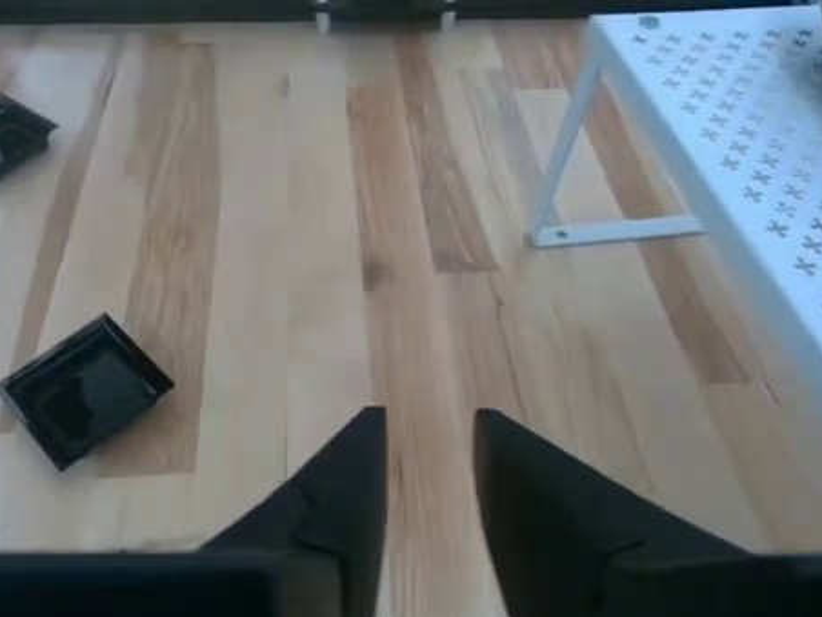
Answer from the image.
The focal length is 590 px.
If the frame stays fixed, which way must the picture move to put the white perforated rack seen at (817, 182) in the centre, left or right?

Left

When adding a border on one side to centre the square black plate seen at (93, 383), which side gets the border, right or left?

Left

